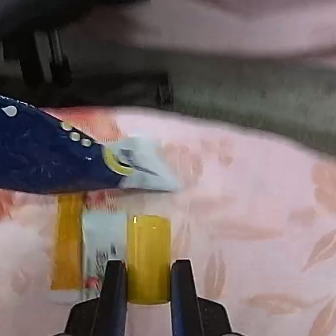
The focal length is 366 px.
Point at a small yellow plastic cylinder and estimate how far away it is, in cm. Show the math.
Position in the image: (148, 257)
Endpoints: (148, 215), (148, 305)
Size in the image = 305 - 215 = 90 px
Actual size ≈ 3.0 cm
Distance from the camera = focal length * actual size / size in the image = 366 * 3.0 / 90 = 12.2 cm
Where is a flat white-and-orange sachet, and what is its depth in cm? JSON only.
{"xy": [87, 251], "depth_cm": 17.0}
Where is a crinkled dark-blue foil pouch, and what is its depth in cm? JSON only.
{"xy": [10, 150], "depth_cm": 14.0}
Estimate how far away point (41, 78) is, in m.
1.243
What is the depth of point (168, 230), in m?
0.126
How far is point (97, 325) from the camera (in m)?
0.086
